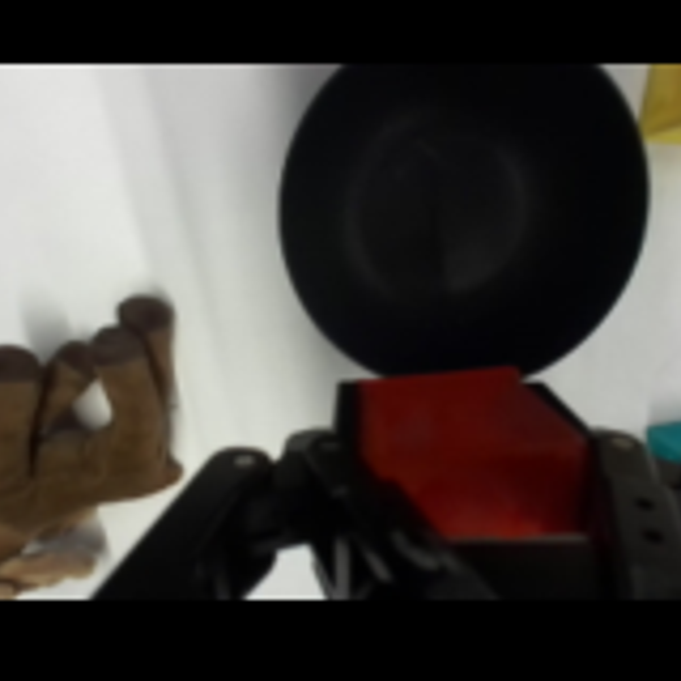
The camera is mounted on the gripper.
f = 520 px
Any idea how far the black bowl at x=466, y=214 is from the red cube at x=466, y=457?
A: 0.126m
B: 0.221m
C: 0.072m
D: 0.388m
B

Which one is closer to the lens, the black bowl at x=466, y=214 or the red cube at x=466, y=457, in this image?
A: the red cube
B: the black bowl
A

what's the real distance the spot at x=36, y=495 to the spot at x=121, y=500
A: 0.032m
B: 0.049m
C: 0.013m
D: 0.020m
B

